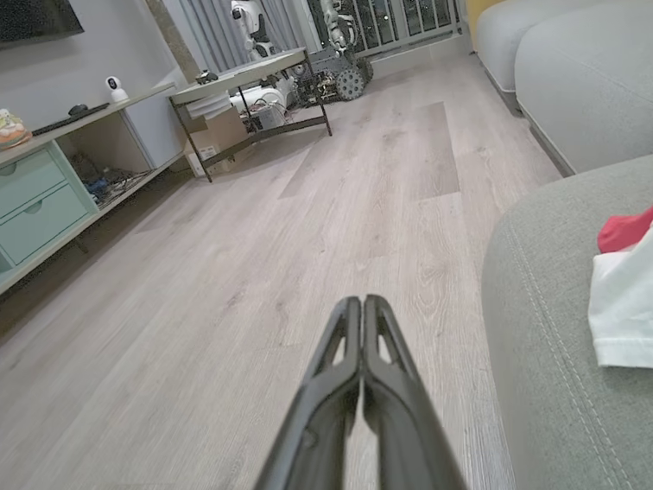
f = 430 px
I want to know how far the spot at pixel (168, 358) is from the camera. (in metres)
~1.080 metres.
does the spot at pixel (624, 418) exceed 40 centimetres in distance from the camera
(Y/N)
N.
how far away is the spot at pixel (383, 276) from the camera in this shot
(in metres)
~1.057 metres.
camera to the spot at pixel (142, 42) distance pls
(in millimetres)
~2825 millimetres.
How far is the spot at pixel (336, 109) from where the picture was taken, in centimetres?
~295.3 centimetres.
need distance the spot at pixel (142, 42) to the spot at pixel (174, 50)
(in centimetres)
~22.7 centimetres.
